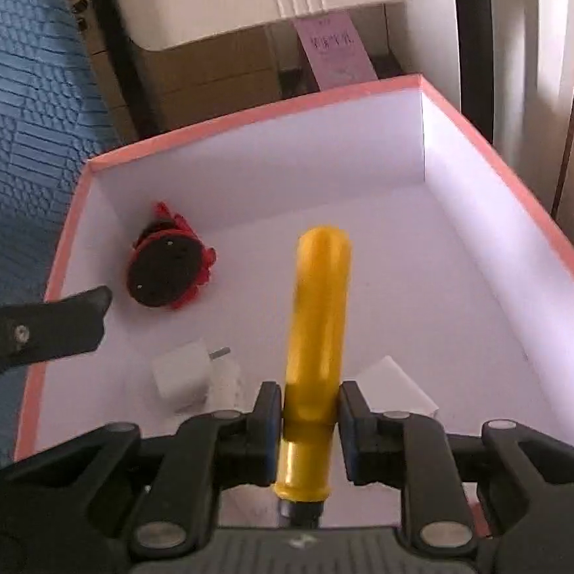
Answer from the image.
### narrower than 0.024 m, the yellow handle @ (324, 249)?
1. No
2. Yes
2. Yes

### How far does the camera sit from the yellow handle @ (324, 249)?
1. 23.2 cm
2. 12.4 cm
2. 12.4 cm

